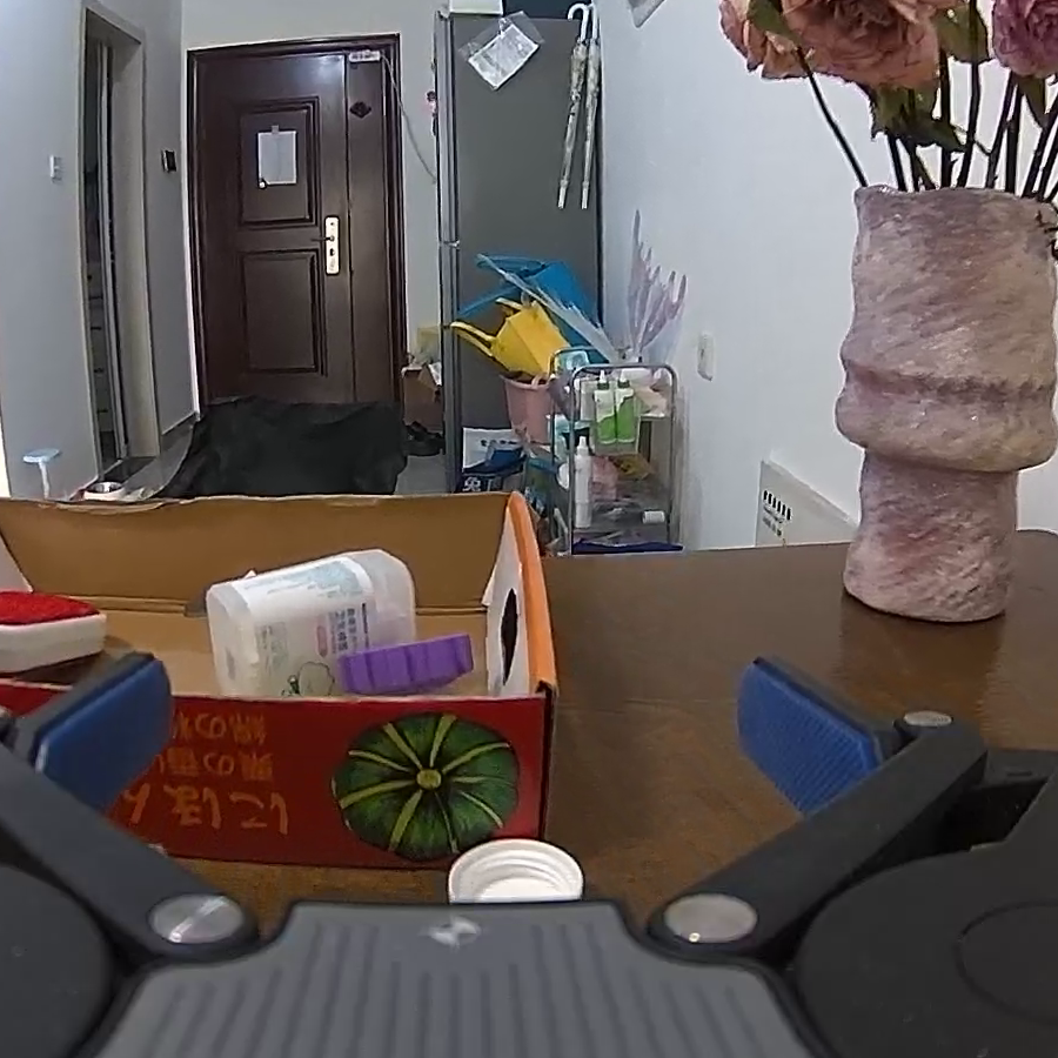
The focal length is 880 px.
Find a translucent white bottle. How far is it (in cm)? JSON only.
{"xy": [281, 623], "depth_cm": 34.9}
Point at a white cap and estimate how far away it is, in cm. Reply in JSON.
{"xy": [516, 868], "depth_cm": 25.4}
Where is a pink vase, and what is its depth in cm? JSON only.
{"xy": [948, 406], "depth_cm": 40.9}
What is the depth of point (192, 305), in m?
4.640
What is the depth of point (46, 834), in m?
0.064
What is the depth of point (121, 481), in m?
3.533
